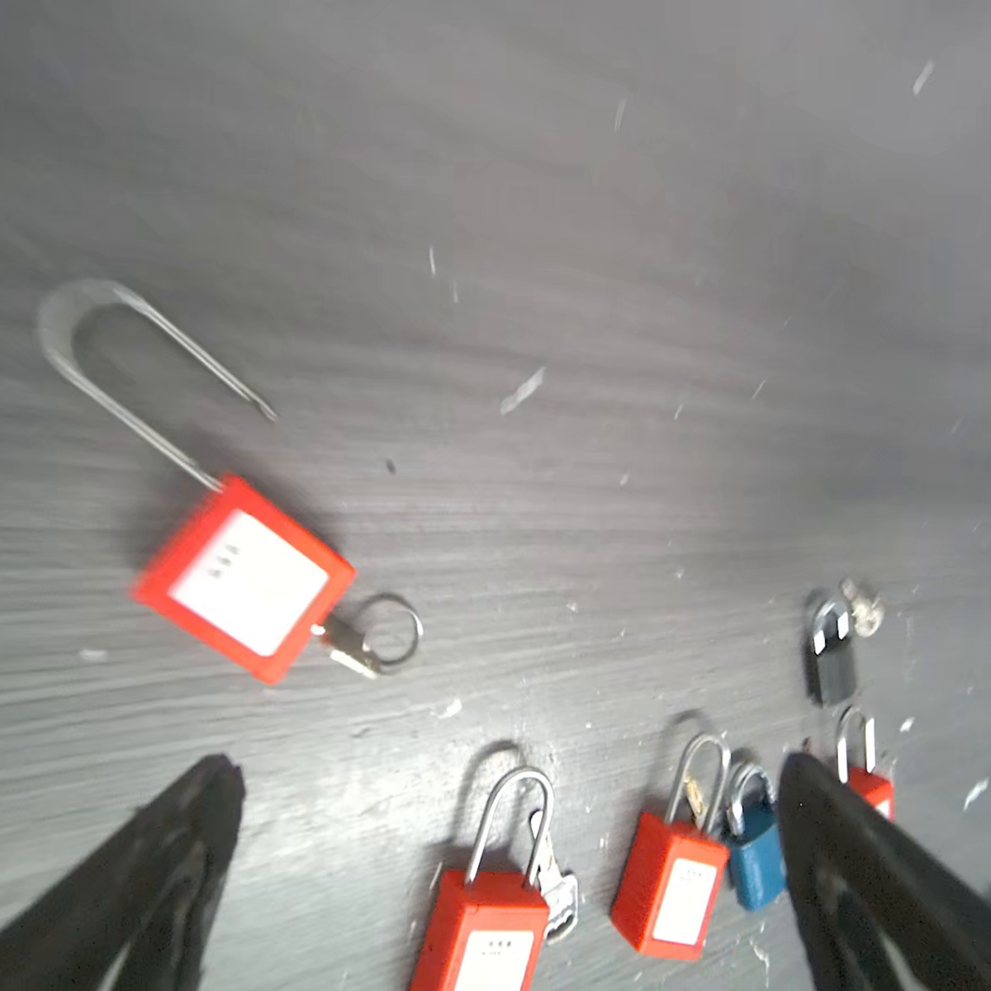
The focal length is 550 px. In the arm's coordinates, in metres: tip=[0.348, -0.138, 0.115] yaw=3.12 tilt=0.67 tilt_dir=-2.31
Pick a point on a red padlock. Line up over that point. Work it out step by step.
Red padlock: at (244, 580)
Where the gripper would land: (346, 636)
Offset right in the image ≈ -0.034 m
Offset up in the image ≈ 0.023 m
Image right, in the arm's axes = (cos(yaw), sin(yaw)) = (cos(3.12), sin(3.12)) = (-1.000, 0.022)
Image up, in the arm's axes = (-sin(yaw), cos(yaw)) = (-0.022, -1.000)
Move = offset right · image right + offset up · image up = -0.034 · (-1.000, 0.022) + 0.023 · (-0.022, -1.000) = (0.033, -0.024) m
New position = tip + move = (0.348, -0.138) + (0.033, -0.024) = (0.381, -0.162) m
Length of the move = √(0.033² + (-0.024)²) = 0.041 m
Lined up before the move (within 0.02 m)? 0.041 ≥ 0.02, so no
